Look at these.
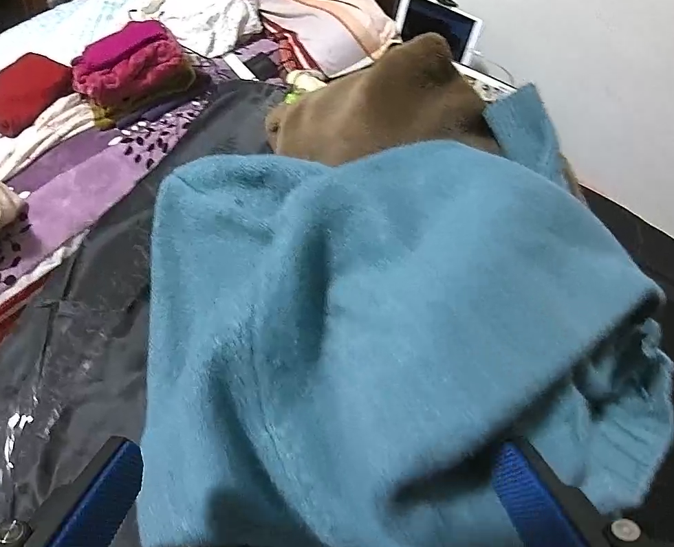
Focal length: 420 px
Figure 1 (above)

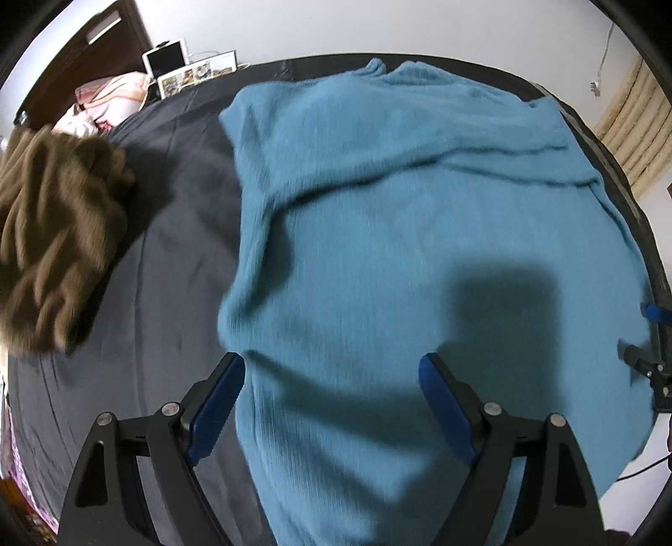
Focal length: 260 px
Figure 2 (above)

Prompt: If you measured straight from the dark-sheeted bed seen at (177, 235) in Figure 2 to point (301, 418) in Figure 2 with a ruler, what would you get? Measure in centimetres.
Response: 17.0 cm

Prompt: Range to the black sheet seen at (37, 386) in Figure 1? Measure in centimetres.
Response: 25.8 cm

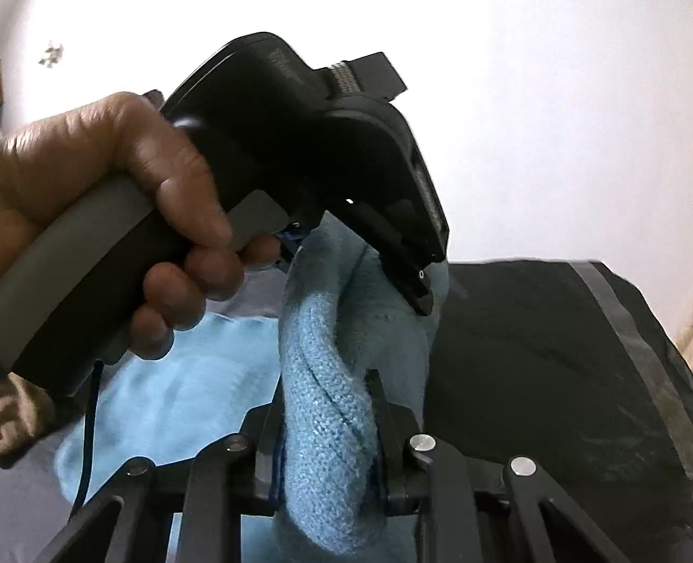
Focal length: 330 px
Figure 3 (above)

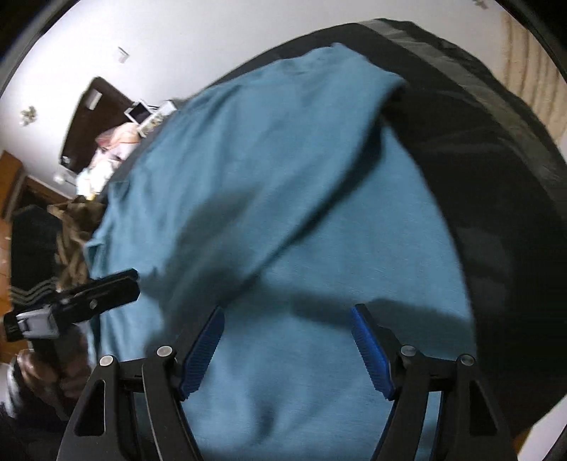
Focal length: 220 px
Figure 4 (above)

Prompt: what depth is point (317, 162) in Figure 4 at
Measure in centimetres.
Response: 15.7 cm

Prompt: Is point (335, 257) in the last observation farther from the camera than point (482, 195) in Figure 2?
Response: no

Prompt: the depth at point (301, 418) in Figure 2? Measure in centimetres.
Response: 12.8 cm

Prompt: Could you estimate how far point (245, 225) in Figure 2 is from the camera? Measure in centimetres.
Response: 16.8 cm

